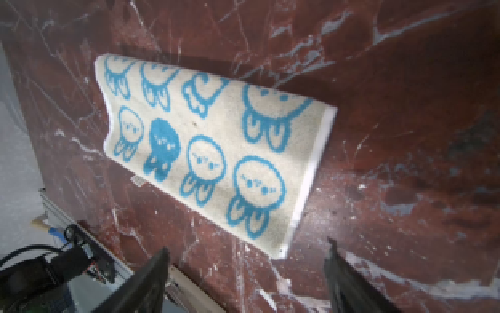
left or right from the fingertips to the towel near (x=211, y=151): Left
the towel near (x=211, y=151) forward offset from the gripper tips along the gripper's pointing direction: 93 millimeters
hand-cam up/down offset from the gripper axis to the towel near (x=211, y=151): Up by 16 millimeters
